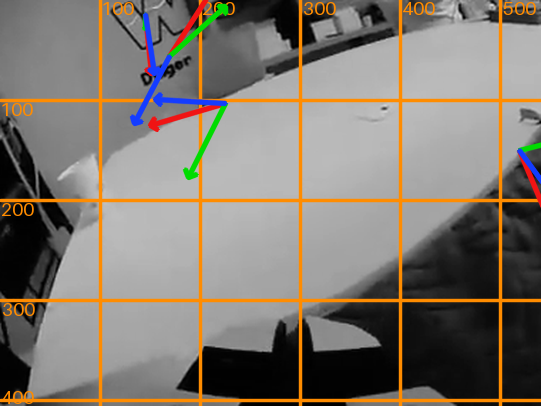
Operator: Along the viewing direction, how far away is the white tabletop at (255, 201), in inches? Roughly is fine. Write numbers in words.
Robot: eleven inches
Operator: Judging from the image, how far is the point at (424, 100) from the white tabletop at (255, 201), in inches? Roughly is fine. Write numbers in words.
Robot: eleven inches
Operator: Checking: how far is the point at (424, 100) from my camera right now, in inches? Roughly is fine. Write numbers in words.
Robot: fourteen inches
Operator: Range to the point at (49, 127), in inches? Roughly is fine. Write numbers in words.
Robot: seventy-nine inches
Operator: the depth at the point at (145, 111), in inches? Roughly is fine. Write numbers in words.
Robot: ninety inches
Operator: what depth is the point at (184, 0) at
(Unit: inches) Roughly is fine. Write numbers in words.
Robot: seventy-nine inches
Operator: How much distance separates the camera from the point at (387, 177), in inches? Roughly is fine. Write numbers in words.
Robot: ten inches
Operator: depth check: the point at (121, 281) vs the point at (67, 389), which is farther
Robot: the point at (121, 281)
